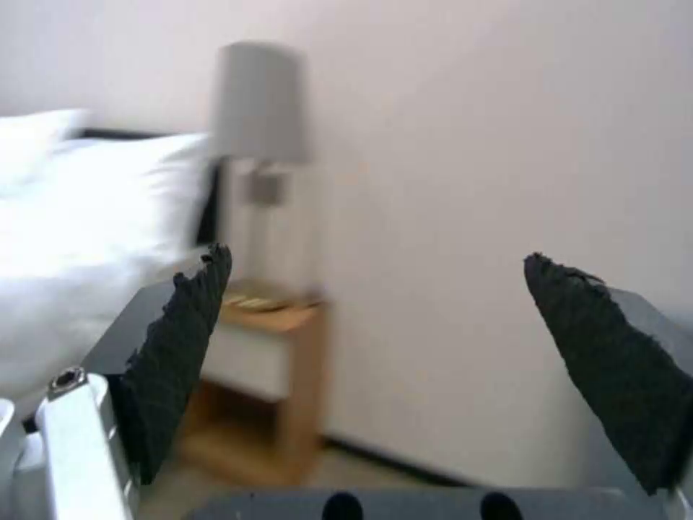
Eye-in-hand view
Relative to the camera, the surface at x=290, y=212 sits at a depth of 134.6 cm.
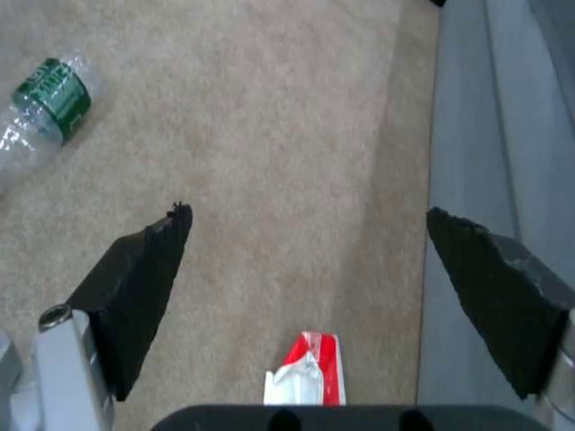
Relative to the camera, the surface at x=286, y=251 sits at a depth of 42.0 cm.
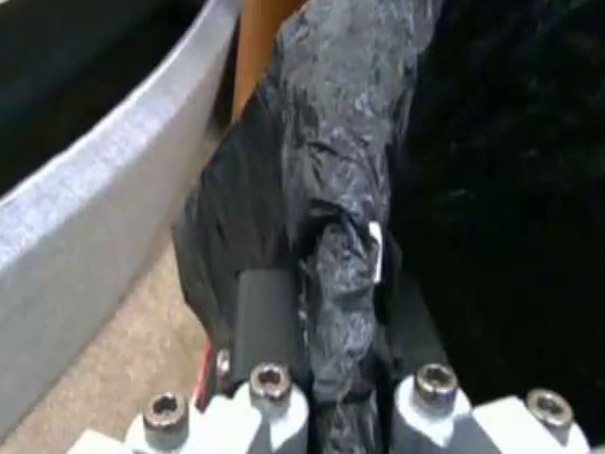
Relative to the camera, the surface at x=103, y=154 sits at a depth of 50.0 cm.
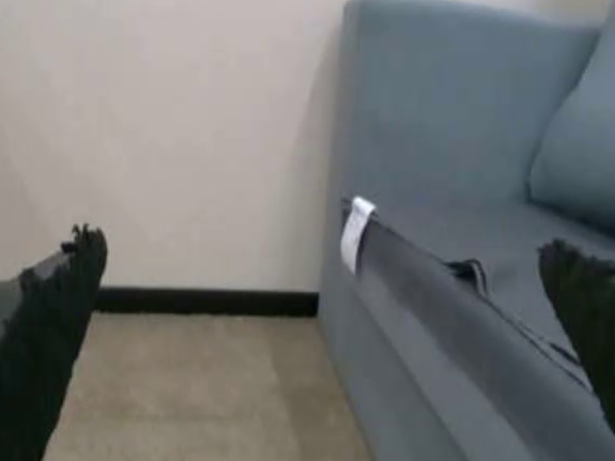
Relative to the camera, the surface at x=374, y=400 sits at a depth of 85.4 cm.
